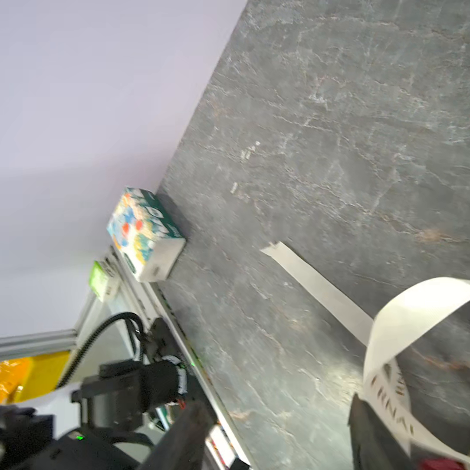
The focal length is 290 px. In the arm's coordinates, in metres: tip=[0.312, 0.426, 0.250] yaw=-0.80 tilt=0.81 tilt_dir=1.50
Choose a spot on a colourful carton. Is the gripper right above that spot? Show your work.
Colourful carton: at (145, 235)
Where the gripper would land: (410, 326)
Gap right in the picture ≈ -0.371 m
Gap up in the picture ≈ 0.111 m
Picture right, in the arm's axes = (cos(yaw), sin(yaw)) = (cos(-0.80), sin(-0.80)) = (0.697, -0.717)
Picture up, in the arm's axes = (-sin(yaw), cos(yaw)) = (0.717, 0.697)
Move = gap right × picture right + gap up × picture up = -0.371 × (0.697, -0.717) + 0.111 × (0.717, 0.697) = (-0.179, 0.343) m
Target = tip + move = (0.312, 0.426) + (-0.179, 0.343) = (0.133, 0.769) m
Distance to move = √((-0.179)² + 0.343²) = 0.387 m
Lined up (within 0.02 m)? 0.387 ≥ 0.02, so no
